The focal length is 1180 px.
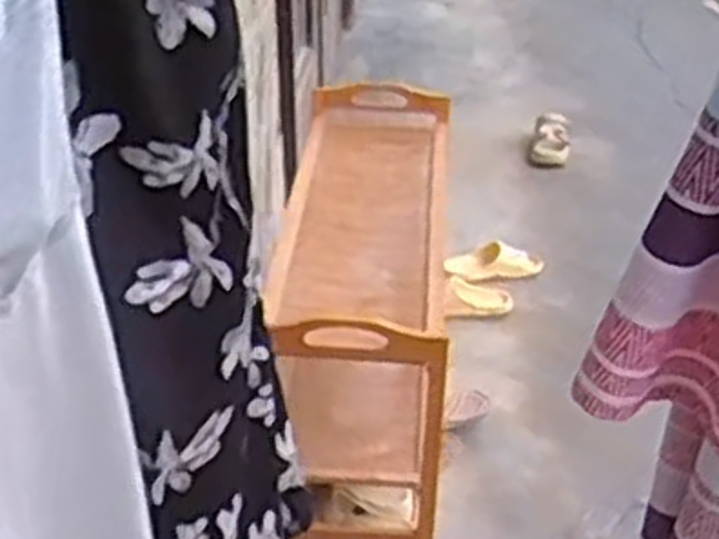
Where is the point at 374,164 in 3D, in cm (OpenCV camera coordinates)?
(2.7, -16.8, 189.0)

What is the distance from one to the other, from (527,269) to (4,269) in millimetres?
2144

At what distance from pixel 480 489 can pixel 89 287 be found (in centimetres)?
158.6

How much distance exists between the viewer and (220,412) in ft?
3.29

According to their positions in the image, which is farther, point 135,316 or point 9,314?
point 135,316

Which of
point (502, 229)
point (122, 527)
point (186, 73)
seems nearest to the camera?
point (122, 527)

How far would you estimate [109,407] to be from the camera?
25.63 inches

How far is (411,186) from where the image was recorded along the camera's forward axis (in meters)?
1.77

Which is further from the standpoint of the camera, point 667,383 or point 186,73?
point 186,73

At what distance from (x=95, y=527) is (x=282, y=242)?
101.5 centimetres

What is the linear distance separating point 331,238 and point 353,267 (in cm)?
8.8

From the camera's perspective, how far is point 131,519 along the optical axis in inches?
27.32

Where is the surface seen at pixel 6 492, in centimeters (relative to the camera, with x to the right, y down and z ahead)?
(-16.9, 10.8, 59.9)

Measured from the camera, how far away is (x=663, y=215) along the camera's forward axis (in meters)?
0.61

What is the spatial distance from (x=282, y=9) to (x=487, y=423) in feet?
2.87

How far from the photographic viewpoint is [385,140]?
193.7 centimetres

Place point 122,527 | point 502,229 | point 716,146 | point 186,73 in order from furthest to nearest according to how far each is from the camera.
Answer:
point 502,229 > point 186,73 > point 122,527 > point 716,146

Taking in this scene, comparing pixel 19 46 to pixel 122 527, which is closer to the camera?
pixel 19 46

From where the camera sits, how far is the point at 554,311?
2.54 metres

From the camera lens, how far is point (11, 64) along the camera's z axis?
1.700 ft

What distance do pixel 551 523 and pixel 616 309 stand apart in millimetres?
1489

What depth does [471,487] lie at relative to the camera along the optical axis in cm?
211.3

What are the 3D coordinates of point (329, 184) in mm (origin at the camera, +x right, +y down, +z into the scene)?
(-44, -133, 1866)
